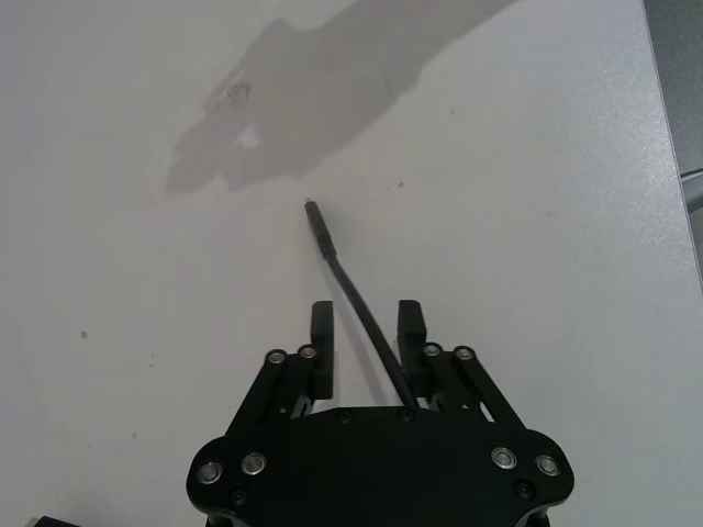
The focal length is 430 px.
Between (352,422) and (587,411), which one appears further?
(587,411)

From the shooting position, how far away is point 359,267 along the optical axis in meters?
0.23

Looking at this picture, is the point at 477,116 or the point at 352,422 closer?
the point at 352,422

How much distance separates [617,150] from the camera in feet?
0.69

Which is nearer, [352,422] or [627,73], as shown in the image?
[352,422]

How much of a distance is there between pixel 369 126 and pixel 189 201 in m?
0.13

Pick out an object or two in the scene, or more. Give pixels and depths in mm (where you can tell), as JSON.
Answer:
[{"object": "data cable", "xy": [343, 276]}, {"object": "white table", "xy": [571, 198], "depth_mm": 213}]

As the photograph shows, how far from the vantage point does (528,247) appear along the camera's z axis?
21.3cm

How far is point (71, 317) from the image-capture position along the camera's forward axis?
287mm

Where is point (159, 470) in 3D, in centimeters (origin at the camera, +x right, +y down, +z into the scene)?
(-11.0, 11.8, 24.7)

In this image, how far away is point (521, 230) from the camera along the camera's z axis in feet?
0.71

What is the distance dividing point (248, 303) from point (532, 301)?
154 mm

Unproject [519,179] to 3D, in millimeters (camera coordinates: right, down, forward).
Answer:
(87, -44, 222)

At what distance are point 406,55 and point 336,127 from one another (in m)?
0.06

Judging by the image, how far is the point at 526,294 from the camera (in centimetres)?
20.8

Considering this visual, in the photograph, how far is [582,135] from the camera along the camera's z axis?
21.8 centimetres

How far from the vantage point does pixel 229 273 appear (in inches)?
10.41

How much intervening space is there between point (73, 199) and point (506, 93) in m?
0.30
